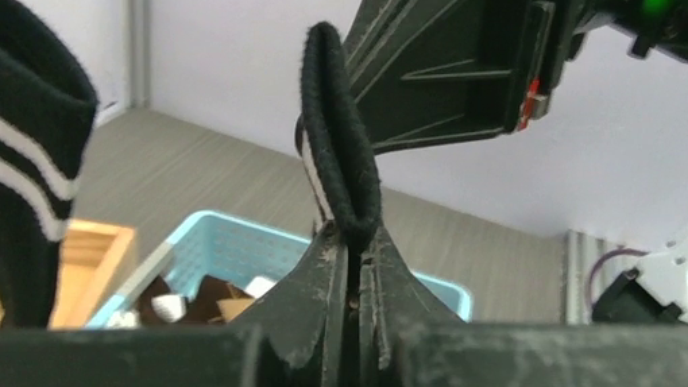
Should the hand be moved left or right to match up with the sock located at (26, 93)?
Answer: Pretty sure it's left.
